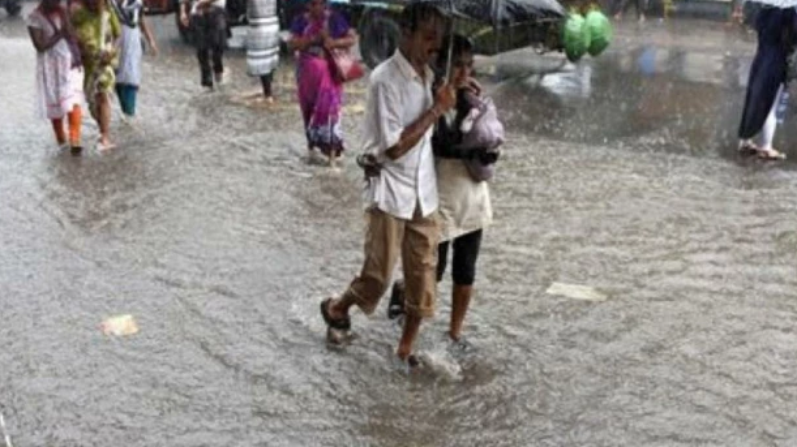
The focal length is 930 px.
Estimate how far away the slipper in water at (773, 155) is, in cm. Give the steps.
Edge pixels: (757, 155), (785, 155)
Physical span ~ 24.9 cm
Apparent span = 785 - 757 = 28 px
Depth = focal length * physical span / apparent span = 930 * 24.9 / 28 = 827.0 cm
